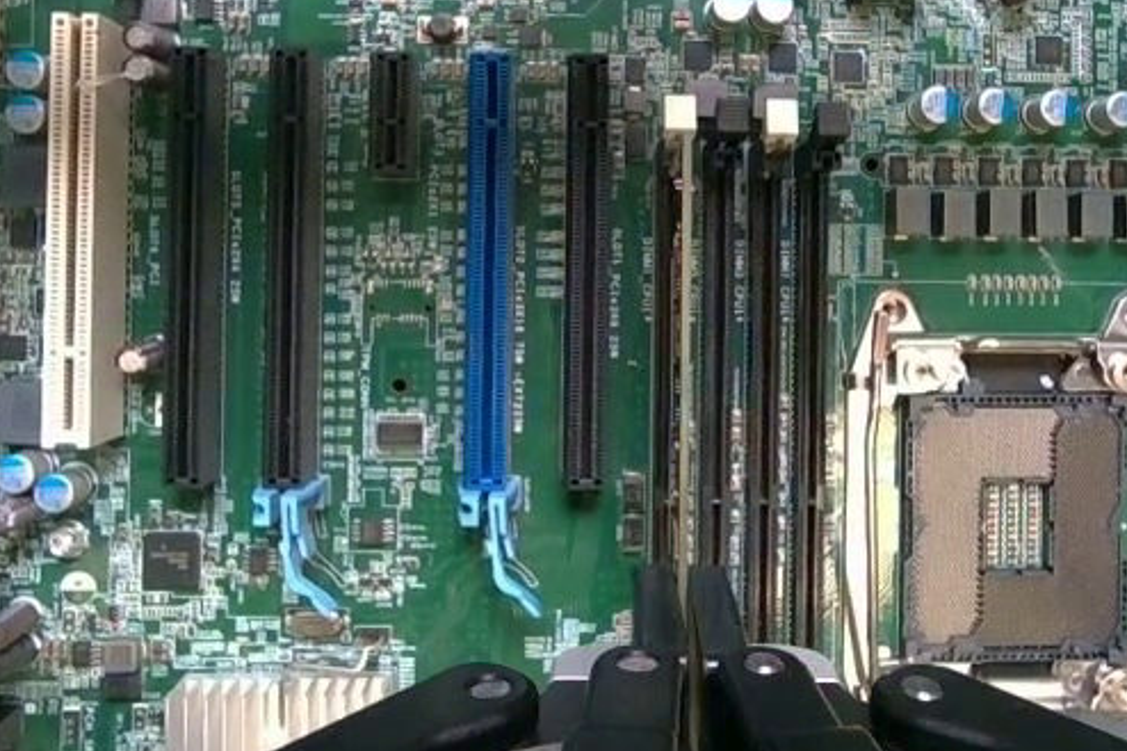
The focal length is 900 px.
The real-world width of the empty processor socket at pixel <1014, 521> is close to 49 millimeters.
